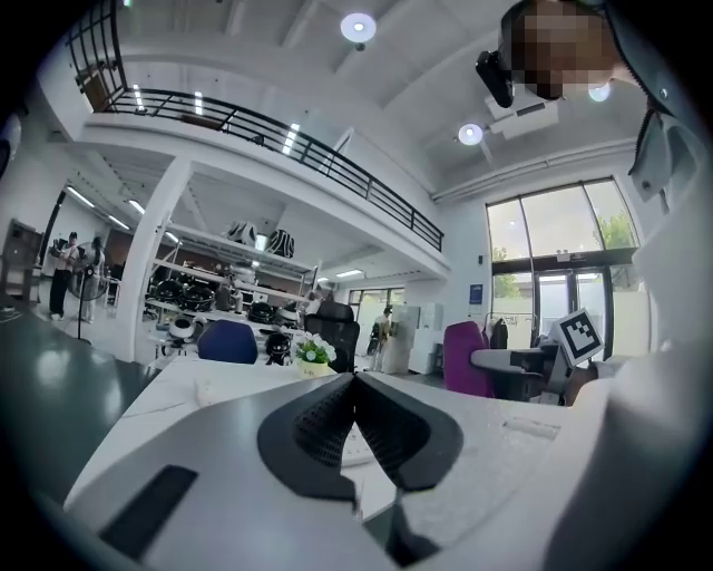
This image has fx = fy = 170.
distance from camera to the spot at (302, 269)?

Around 230 centimeters.

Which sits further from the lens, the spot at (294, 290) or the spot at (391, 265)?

I think the spot at (294, 290).

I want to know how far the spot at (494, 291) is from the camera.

About 309 centimeters.

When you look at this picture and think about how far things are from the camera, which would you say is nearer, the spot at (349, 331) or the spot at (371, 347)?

That would be the spot at (349, 331).

